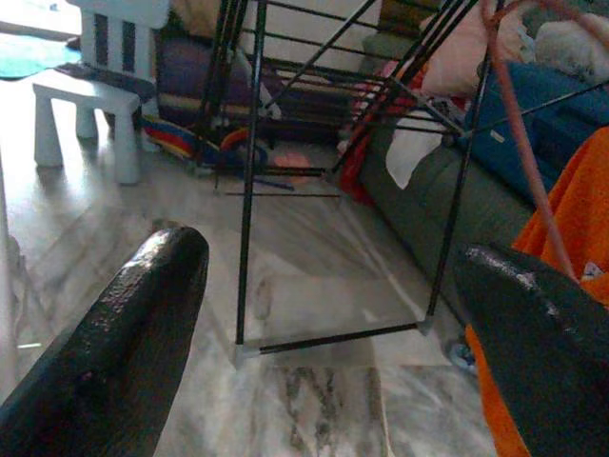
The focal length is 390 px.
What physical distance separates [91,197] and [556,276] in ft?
4.311

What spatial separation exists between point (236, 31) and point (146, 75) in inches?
20.66

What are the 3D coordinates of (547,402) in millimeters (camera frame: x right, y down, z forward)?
(42, 30, 68)

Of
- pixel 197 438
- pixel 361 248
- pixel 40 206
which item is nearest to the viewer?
pixel 197 438

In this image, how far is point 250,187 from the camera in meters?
0.759

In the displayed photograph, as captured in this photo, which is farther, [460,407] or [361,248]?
[361,248]

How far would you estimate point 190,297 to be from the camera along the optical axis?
0.086 m

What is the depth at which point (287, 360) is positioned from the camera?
92.7 centimetres

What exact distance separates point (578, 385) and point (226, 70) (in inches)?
42.66

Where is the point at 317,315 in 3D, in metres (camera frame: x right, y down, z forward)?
(0.023, 0.229, 1.055)

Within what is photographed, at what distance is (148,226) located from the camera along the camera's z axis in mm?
1144

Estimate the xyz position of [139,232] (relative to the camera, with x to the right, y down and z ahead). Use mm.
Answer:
(-490, 4, 1113)

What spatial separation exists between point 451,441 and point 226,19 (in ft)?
3.609

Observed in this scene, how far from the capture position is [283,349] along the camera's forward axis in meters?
0.908

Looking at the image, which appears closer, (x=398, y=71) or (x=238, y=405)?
(x=238, y=405)

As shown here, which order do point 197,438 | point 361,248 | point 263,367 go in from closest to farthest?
point 197,438 → point 263,367 → point 361,248

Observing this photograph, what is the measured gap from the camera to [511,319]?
0.077m

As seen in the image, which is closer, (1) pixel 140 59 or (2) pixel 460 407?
(2) pixel 460 407

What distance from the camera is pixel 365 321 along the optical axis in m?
1.088

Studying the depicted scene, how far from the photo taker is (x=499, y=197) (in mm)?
975

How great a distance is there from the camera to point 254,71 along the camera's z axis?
2.341ft

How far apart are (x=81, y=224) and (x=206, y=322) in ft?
1.570
